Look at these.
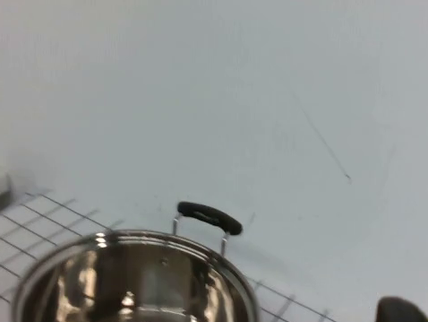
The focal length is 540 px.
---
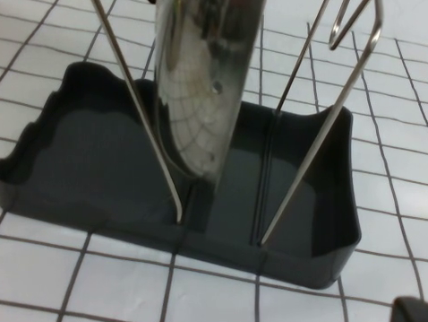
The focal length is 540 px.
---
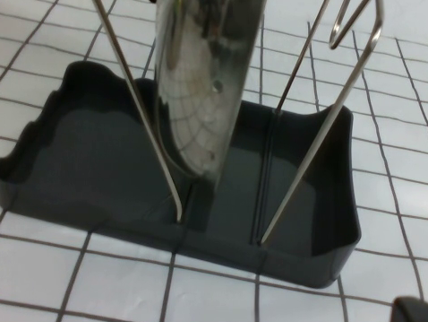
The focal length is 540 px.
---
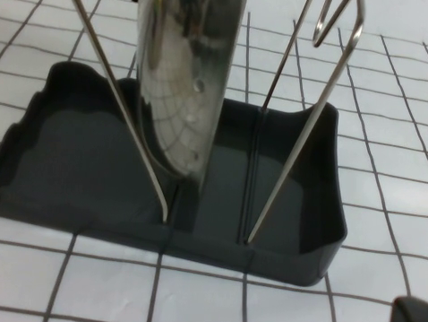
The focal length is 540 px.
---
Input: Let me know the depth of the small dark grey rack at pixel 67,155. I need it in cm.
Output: 36.1
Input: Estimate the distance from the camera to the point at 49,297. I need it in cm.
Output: 27.6
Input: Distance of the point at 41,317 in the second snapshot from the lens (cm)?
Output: 26.6
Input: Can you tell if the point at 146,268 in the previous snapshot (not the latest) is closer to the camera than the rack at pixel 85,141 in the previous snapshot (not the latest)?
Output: yes
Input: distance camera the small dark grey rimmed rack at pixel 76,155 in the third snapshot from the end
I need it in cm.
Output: 36.1
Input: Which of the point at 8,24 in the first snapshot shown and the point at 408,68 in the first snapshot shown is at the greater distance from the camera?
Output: point at 8,24 in the first snapshot shown
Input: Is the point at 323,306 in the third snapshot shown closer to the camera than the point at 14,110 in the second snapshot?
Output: yes
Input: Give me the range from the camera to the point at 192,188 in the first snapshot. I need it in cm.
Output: 73.1
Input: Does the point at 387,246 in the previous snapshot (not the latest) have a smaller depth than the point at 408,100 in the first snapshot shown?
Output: yes
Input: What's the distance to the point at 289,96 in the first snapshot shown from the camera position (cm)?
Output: 60.9
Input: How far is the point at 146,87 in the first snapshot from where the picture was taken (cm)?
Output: 70.3
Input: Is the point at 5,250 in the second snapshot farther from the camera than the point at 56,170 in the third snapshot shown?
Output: no
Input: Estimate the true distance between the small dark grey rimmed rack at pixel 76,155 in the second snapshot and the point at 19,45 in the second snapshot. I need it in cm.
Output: 14.2
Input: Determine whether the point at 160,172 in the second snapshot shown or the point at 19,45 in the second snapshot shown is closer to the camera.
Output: point at 160,172 in the second snapshot shown
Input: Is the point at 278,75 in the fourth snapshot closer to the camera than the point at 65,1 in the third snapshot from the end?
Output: yes
